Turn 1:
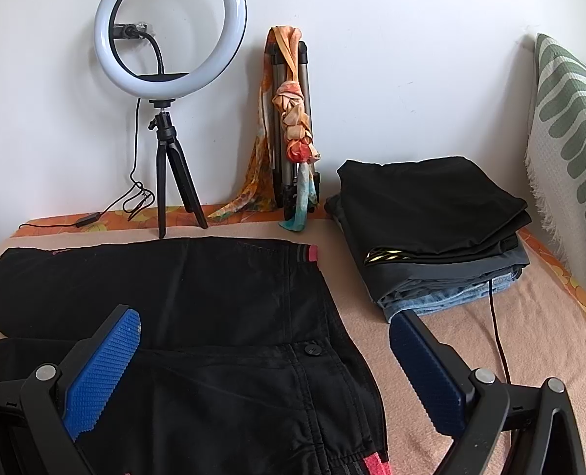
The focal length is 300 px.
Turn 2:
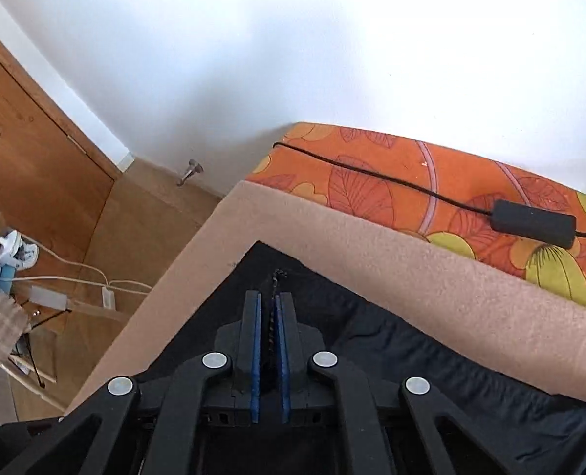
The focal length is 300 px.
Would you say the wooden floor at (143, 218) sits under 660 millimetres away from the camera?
no
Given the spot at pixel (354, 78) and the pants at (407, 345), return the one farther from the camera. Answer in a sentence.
It would be the spot at pixel (354, 78).
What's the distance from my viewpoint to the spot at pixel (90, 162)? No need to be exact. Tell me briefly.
Around 1185 millimetres.
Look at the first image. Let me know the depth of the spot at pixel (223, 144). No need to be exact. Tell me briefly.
About 548 millimetres.
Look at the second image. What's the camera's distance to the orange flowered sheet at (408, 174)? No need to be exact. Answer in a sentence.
I'd estimate 258 millimetres.
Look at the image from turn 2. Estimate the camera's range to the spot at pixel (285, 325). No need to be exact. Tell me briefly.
Approximately 98 millimetres.
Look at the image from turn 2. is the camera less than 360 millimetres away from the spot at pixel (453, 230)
yes
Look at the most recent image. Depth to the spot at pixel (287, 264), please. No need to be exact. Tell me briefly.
Around 242 millimetres.
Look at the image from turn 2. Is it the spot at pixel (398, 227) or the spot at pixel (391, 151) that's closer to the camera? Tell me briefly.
The spot at pixel (398, 227), it seems.
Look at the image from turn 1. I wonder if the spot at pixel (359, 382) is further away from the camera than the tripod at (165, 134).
no
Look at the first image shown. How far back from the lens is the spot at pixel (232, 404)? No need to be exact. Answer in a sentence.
That's 218 millimetres.
